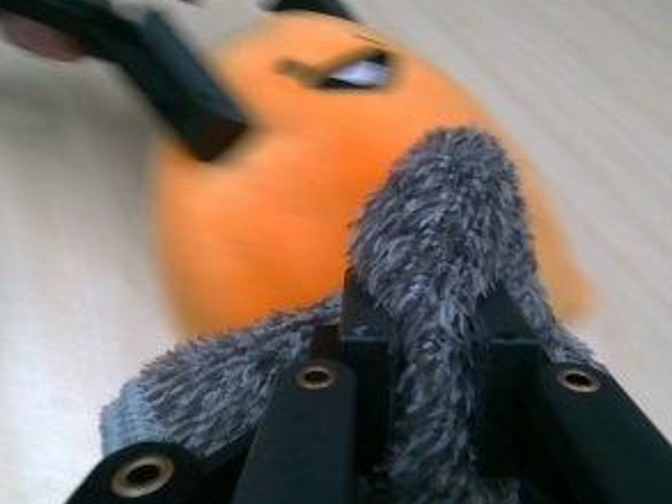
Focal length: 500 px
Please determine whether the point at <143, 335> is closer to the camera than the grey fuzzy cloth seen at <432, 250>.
nope

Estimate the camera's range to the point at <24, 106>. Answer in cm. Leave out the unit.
26.6

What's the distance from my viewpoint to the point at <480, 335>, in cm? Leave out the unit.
7.6

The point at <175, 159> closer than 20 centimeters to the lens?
yep

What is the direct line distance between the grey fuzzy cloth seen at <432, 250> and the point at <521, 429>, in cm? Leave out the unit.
3.1

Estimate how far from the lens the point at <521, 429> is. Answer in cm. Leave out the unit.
6.9

